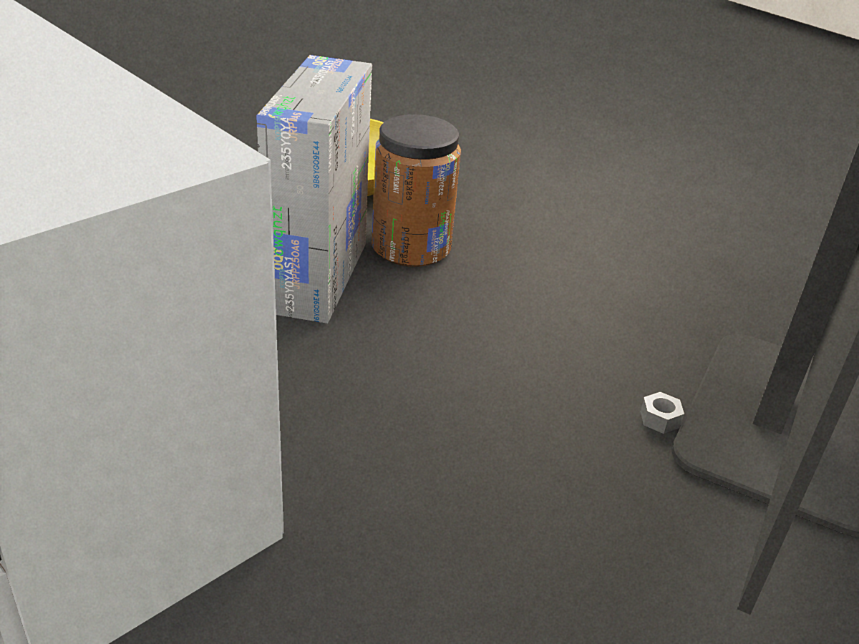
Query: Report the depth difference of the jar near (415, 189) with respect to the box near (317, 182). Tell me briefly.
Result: By about 4.9 inches.
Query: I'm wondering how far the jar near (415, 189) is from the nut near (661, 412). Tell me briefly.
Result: About 13.1 inches apart.
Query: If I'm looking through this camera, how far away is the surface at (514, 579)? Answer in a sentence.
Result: Its depth is about 25.4 inches.
